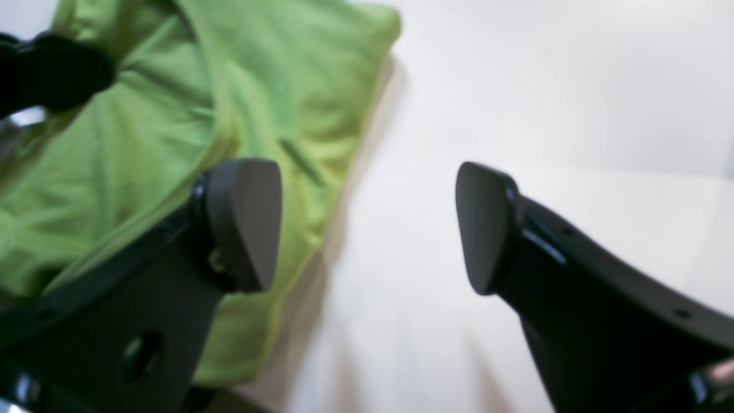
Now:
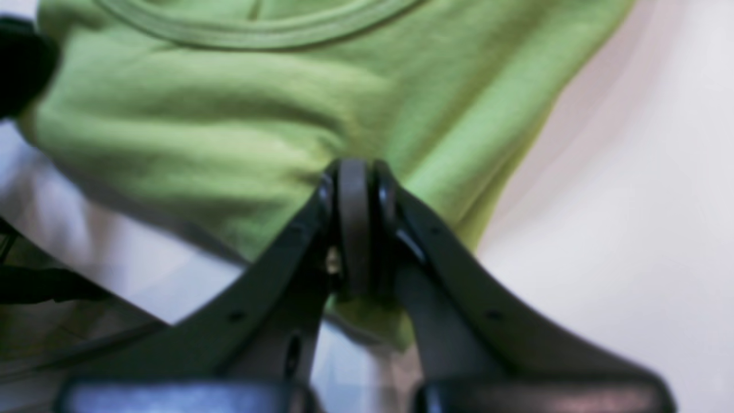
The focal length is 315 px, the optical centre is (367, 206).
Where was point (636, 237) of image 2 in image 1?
[456, 300]
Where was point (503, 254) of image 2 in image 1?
[384, 301]
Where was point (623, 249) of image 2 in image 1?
[448, 306]
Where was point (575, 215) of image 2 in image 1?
[427, 283]
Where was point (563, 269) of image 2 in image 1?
[415, 314]
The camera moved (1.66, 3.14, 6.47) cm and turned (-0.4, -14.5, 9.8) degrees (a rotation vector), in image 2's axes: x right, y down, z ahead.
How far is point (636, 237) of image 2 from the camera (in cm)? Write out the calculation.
In image 1: (456, 300)
Lens distortion: small
Without the rotation = (456, 300) rotated by (0.4, 14.5, -9.8) degrees = (567, 283)
Parallax in x = 567 - 636 = -69 px
Pixels from centre = 567 - 367 = 200 px
Depth = (focal length · move right - pixels from centre · move ahead) / parallax = (315 · 1.66 - 200 · 6.47) / (-69) = (522.9 - 1294) / (-69) = -771.1 / (-69) = 11.2 cm
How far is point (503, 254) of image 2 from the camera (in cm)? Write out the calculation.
In image 1: (384, 301)
Lens distortion: small
Without the rotation = (384, 301) rotated by (0.4, 14.5, -9.8) degrees = (483, 292)
Parallax in y = 292 - 254 = 38 px
Pixels from centre = 292 - 206 = 86 px
Depth = (focal length · move down - pixels from centre · move ahead) / parallax = (315 · 3.14 - 86 · 6.47) / 38 = (989.1 - 556.42) / 38 = 432.68 / 38 = 11.4 cm
